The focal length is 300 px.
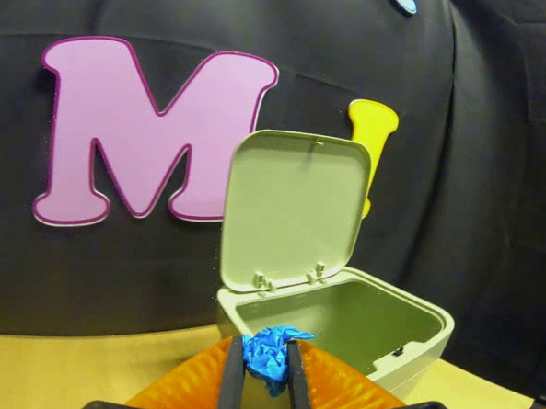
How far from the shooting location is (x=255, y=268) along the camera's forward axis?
325 mm

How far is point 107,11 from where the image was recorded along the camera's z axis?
0.949ft

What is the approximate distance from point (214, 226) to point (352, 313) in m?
0.274

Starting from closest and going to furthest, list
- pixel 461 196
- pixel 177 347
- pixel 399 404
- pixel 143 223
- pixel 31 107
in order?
1. pixel 399 404
2. pixel 31 107
3. pixel 143 223
4. pixel 177 347
5. pixel 461 196

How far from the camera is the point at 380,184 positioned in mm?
672

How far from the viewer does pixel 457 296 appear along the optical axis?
2.422 ft

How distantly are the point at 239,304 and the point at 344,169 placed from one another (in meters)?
0.218

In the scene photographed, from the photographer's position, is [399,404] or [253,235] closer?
[399,404]

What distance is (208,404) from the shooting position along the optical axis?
72mm

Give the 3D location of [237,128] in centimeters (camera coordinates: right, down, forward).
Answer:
(-5.7, -14.0, 45.7)

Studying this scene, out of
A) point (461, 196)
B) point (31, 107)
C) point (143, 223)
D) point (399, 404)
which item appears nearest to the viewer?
point (399, 404)

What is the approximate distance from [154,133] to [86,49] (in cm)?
18.4

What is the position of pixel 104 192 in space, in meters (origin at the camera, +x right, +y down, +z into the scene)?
(-0.244, -0.022, 0.379)

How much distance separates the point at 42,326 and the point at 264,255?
1.555 ft

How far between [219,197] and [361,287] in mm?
272

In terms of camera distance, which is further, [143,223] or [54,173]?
[143,223]

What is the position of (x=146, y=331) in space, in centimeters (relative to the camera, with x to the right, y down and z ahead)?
(-26.0, 29.8, 51.9)

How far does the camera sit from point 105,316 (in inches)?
17.85

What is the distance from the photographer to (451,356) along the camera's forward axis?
2.359 feet

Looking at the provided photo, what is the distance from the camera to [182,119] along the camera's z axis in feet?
1.336

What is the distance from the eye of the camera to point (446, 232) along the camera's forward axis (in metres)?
0.779

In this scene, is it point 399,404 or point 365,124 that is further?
point 365,124

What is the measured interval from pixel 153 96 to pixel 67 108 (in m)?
0.126
